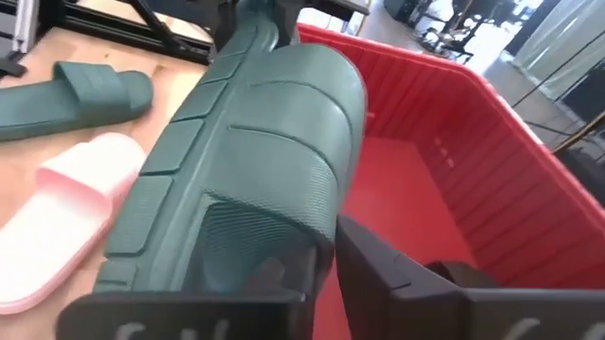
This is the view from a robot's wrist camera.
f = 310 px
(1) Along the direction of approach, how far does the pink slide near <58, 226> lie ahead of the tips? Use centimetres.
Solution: Something like 20.3 cm.
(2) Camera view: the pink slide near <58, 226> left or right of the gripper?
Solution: Easy: left.
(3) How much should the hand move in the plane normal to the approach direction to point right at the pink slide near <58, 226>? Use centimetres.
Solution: It's 28.4 cm to the left and 12.1 cm down.
